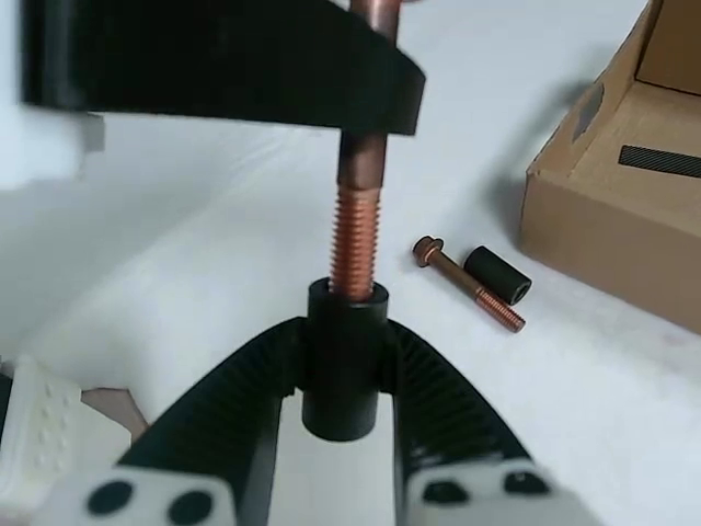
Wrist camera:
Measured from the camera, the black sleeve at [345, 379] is 123 mm away.
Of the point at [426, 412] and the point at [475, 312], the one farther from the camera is the point at [475, 312].
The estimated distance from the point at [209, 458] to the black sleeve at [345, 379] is 46 mm.
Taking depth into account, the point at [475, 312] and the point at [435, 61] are 243 mm apart.
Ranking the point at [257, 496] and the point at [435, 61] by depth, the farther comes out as the point at [435, 61].
